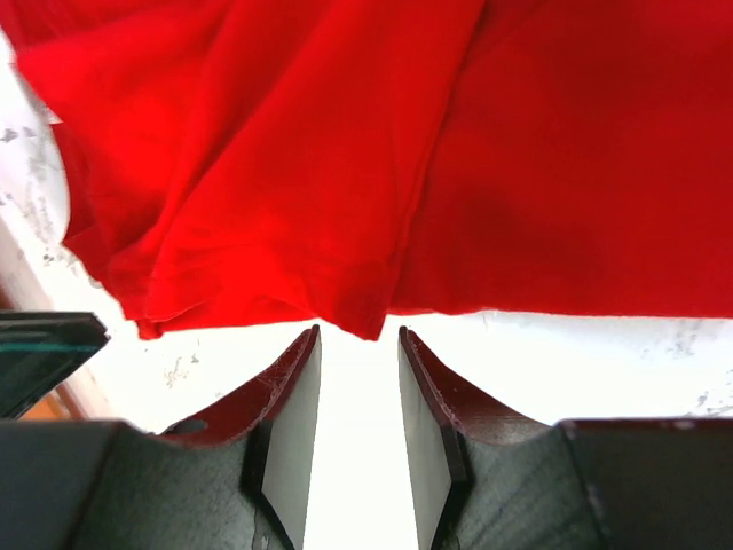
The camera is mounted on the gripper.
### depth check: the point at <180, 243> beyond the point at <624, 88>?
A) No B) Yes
B

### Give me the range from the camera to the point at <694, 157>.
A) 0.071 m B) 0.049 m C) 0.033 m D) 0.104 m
D

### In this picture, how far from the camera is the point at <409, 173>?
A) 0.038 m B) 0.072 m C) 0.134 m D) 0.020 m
C

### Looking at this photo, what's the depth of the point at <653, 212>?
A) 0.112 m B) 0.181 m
A

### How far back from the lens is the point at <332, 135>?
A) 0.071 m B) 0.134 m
B

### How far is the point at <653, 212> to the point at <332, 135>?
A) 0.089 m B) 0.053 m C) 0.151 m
A

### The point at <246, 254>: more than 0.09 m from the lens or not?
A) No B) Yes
B

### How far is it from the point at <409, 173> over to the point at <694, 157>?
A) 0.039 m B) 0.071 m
B

